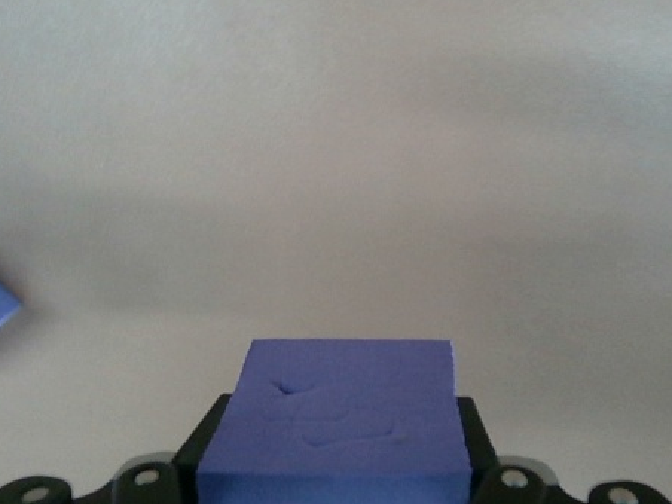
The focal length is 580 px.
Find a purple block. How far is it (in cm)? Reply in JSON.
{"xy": [335, 469], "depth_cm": 11.6}
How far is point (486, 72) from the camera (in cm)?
31.3
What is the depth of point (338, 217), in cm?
33.4
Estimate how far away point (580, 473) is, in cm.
39.3
